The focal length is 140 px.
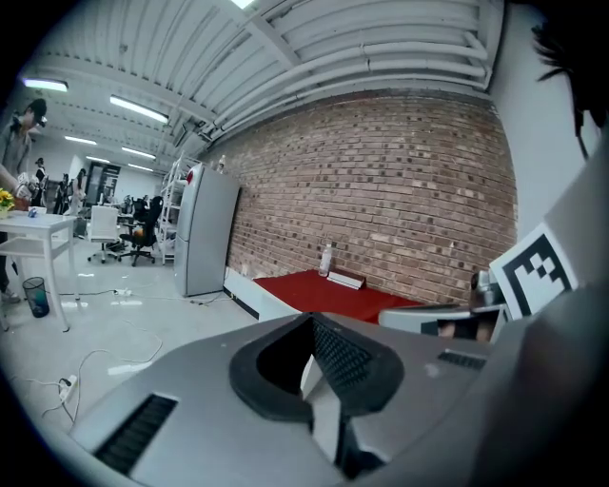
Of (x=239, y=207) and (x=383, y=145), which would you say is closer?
(x=383, y=145)

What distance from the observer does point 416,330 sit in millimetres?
101

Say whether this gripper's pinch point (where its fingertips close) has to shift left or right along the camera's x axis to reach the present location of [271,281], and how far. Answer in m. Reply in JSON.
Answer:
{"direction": "left", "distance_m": 0.179}

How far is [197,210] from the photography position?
1.291 m

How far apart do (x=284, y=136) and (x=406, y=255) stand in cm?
168.2

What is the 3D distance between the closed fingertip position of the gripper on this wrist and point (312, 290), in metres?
0.598

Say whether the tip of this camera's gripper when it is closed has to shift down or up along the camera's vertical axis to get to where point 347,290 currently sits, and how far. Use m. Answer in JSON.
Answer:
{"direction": "down", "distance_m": 0.209}

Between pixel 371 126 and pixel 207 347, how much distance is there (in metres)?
1.481

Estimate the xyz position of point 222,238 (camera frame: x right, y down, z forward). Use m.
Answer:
(-1.032, -0.076, 1.626)

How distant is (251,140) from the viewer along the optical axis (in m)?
1.736

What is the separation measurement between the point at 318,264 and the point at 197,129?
139.11 inches

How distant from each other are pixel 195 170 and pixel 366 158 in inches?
66.83

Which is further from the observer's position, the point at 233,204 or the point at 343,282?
the point at 233,204

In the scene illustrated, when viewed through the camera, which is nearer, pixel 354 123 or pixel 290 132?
pixel 354 123

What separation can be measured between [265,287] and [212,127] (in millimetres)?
2889

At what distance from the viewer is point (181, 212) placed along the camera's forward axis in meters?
1.389

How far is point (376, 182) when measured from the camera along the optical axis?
0.928 metres

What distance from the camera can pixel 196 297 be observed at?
4.675 ft

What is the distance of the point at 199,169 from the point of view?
1.199 metres

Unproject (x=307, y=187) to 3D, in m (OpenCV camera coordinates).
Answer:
(0.015, -0.500, 1.220)

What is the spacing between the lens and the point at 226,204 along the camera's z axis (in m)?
1.571

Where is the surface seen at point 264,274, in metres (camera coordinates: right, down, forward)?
(-0.437, 0.313, 1.447)

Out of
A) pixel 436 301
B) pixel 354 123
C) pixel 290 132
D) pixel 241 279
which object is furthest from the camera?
pixel 241 279

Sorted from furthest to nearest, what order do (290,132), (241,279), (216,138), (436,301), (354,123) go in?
(216,138) → (241,279) → (290,132) → (354,123) → (436,301)

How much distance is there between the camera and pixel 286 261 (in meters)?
1.301

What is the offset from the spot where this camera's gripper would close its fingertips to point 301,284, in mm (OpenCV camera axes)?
(-34, 157, 621)

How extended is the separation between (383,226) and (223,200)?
1671mm
